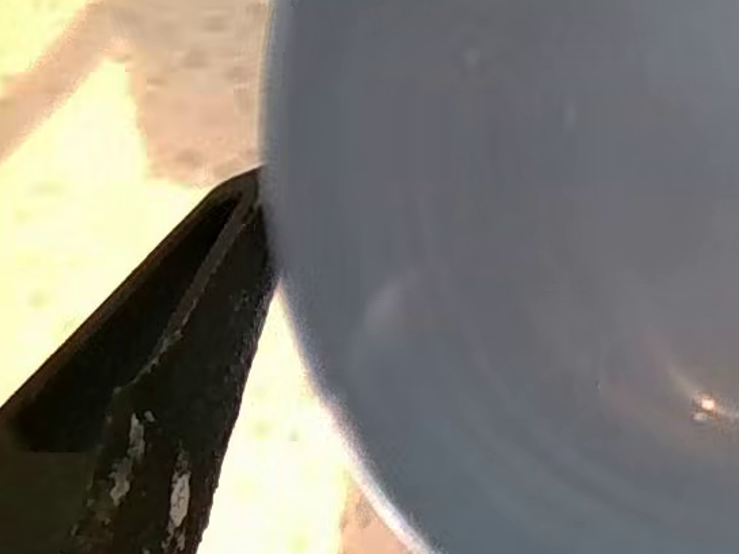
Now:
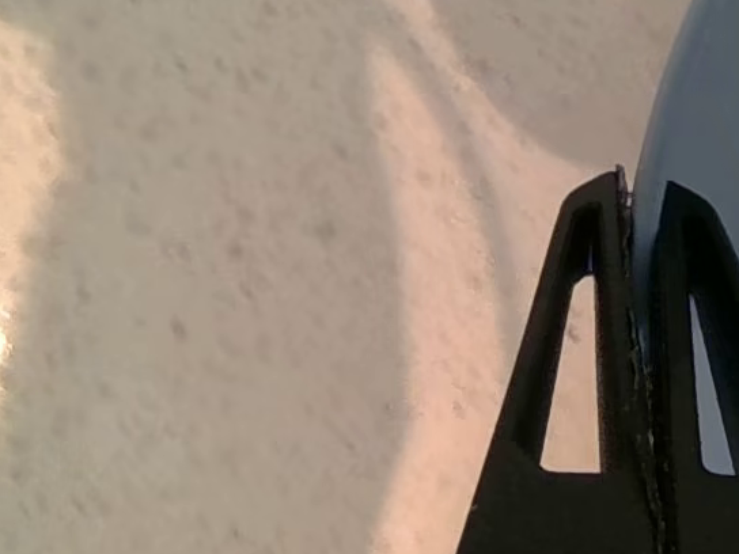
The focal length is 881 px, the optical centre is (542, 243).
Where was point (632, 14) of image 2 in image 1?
out of view
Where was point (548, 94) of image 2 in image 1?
out of view
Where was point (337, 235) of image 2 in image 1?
[683, 317]
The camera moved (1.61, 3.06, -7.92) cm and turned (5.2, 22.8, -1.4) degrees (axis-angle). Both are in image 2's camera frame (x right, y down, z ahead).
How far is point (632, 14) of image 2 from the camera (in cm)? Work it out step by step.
Match in image 1: out of view, so can't triangulate
Depth by eye ~ 26.5 cm
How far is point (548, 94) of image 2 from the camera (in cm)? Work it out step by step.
Match in image 1: out of view, so can't triangulate
Depth by eye ~ 25.9 cm
